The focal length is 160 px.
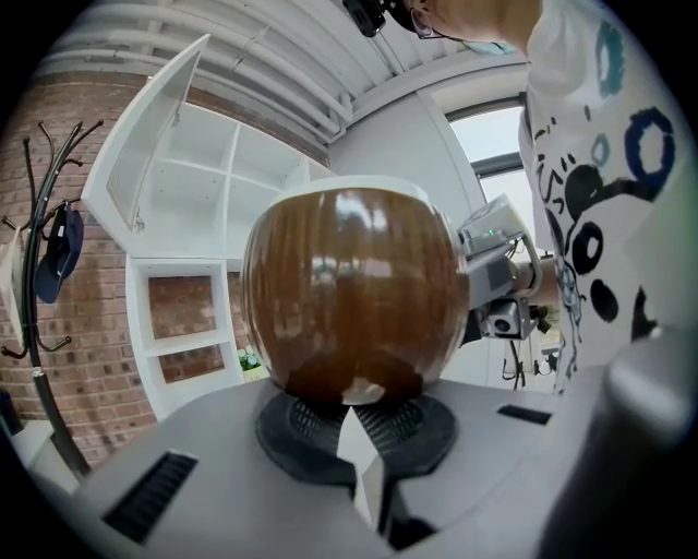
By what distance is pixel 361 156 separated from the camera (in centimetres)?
130.0

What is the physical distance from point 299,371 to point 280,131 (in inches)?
67.61

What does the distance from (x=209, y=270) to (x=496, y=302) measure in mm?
751

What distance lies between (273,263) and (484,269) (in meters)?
0.13

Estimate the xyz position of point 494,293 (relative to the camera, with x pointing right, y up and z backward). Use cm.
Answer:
(10.5, -1.1, -9.6)

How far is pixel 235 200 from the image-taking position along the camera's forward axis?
0.63 metres

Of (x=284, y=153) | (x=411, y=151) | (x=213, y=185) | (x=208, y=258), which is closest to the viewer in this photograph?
(x=208, y=258)

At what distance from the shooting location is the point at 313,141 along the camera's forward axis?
1378 millimetres

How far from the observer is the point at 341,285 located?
0.05 meters

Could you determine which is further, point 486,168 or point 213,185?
point 486,168

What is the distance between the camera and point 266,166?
806 millimetres

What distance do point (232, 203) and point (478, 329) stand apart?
0.95 metres

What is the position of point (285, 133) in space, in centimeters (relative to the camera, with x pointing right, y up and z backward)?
(-55.3, 124.8, -109.6)

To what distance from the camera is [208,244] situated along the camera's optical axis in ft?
1.94

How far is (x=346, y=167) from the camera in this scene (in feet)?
4.60

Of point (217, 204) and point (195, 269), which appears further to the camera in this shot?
point (217, 204)

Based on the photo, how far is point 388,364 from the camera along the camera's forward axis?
5.8 cm

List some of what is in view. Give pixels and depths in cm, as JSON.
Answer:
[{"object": "cup", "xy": [349, 294], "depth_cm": 5.4}]
